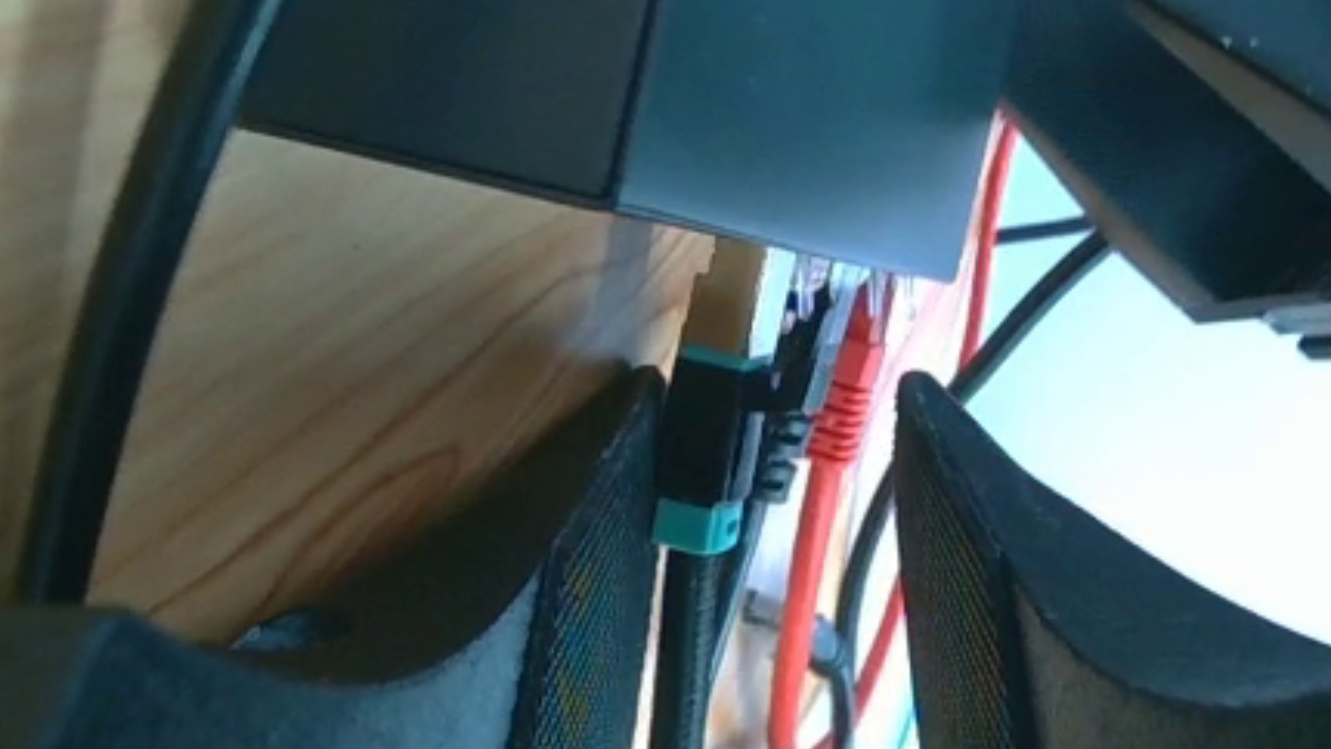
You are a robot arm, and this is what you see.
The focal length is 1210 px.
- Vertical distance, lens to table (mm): 52
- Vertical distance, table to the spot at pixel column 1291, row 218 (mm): 78
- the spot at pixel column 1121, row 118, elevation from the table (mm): 44
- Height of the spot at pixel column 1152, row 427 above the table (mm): 80
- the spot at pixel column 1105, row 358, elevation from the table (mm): 52
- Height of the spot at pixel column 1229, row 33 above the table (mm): 57
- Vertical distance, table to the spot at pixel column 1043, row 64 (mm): 29
